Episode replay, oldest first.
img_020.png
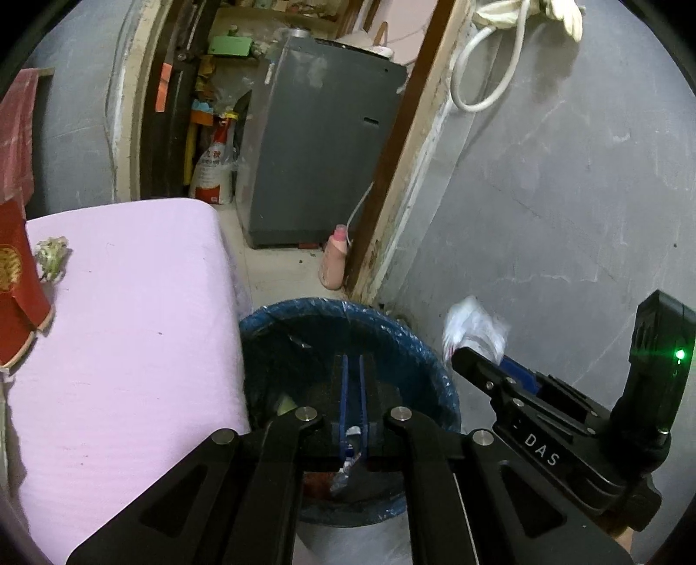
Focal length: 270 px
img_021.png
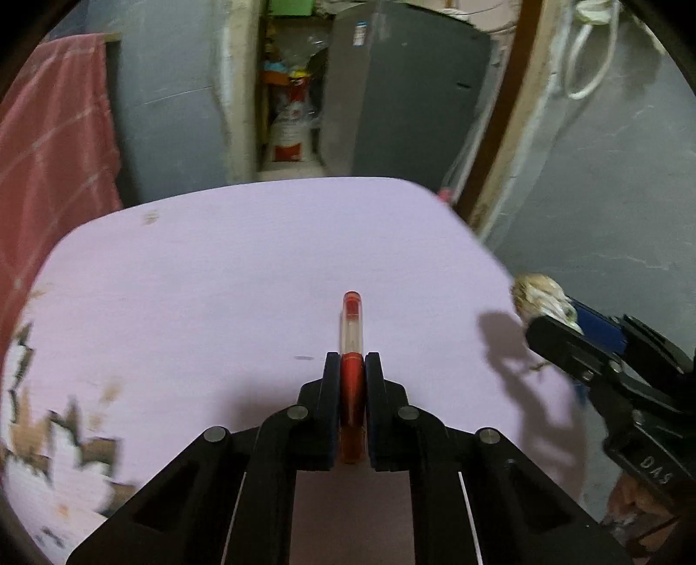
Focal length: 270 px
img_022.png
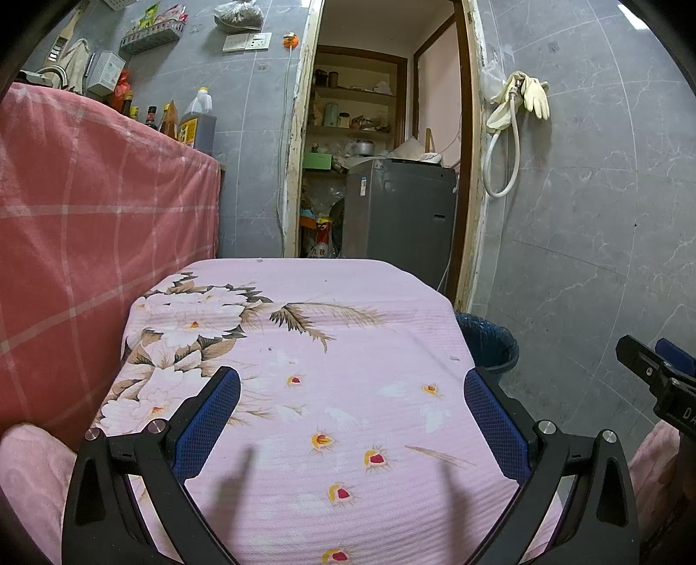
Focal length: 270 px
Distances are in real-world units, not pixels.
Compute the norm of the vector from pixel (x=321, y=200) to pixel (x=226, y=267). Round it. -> approximately 160 cm
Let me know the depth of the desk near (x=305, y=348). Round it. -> approximately 24 cm
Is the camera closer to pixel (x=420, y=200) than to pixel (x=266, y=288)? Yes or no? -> no
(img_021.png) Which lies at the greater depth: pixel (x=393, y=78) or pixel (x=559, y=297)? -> pixel (x=393, y=78)
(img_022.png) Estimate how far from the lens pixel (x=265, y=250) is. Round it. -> approximately 84 cm
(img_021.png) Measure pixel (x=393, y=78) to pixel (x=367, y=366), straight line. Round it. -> approximately 93 cm
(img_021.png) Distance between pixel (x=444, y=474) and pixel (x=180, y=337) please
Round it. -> approximately 14 cm
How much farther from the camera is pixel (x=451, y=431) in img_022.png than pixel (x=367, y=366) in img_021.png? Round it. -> 5 cm
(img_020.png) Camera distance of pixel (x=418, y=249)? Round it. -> approximately 82 cm
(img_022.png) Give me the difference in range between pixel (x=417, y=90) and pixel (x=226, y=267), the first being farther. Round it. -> approximately 115 cm
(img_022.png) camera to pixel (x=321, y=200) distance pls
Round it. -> approximately 195 cm
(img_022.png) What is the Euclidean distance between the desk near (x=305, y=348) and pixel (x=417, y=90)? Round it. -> approximately 226 cm
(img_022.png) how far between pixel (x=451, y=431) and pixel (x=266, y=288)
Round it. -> approximately 31 cm
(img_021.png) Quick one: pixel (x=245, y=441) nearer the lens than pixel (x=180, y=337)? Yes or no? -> yes
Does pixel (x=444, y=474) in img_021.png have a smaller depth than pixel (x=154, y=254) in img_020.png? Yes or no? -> yes
